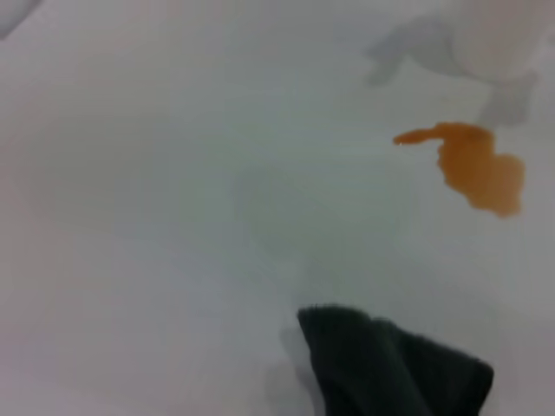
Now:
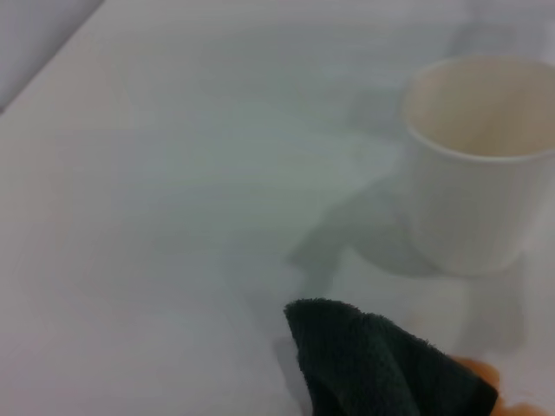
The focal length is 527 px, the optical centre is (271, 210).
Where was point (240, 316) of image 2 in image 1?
[320, 85]
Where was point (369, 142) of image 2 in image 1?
out of view
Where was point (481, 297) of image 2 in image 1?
[496, 97]
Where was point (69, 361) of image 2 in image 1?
[198, 92]
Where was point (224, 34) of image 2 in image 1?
out of view
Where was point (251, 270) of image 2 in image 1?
[331, 60]
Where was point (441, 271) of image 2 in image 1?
[471, 79]
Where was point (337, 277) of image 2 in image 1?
[394, 73]
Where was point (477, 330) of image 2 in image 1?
[488, 114]
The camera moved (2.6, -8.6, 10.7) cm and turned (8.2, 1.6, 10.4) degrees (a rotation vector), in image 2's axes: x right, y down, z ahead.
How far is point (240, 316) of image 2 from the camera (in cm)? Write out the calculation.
Match in image 1: (320, 85)
Lens distortion: small
Without the rotation = (320, 85) rotated by (-8.2, -1.6, -10.4) degrees = (288, 157)
Disparity in y = 157 - 316 = -159 px
Pixels from centre = 157 - 210 = -53 px
Depth = (focal length * move down - pixels from centre * move ahead) / disparity = (527 * (-8.6) - (-53) * 10.7) / (-159) = (-4532.2 - (-567.1)) / (-159) = -3965.1 / (-159) = 24.9 cm
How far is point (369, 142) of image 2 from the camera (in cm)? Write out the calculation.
Match in image 1: out of view, so can't triangulate
Estimated depth: about 32.5 cm
